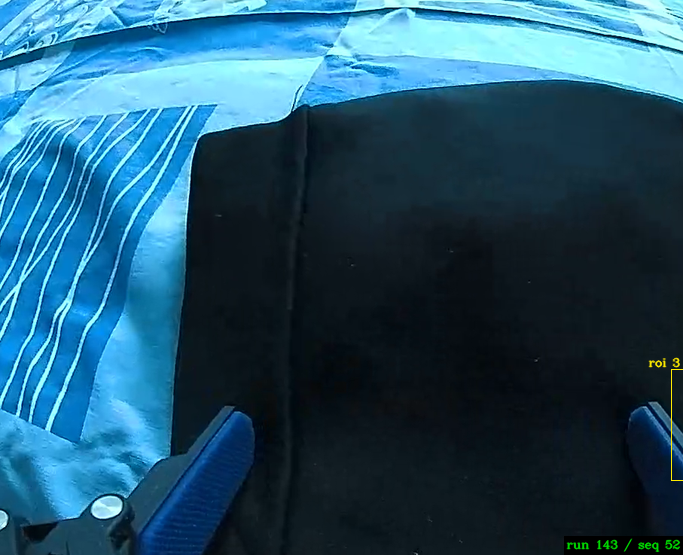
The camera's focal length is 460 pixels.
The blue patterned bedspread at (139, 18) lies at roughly 29.3 cm from the camera.
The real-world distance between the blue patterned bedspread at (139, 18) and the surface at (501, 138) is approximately 30.5 cm.
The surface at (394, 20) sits 23.6 cm from the camera.
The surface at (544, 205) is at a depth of 12.0 cm.
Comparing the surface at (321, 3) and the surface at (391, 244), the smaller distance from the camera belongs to the surface at (391, 244).
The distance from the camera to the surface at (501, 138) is 13.5 cm.
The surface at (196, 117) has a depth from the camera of 20.4 cm.
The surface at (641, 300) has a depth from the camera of 10.5 cm.
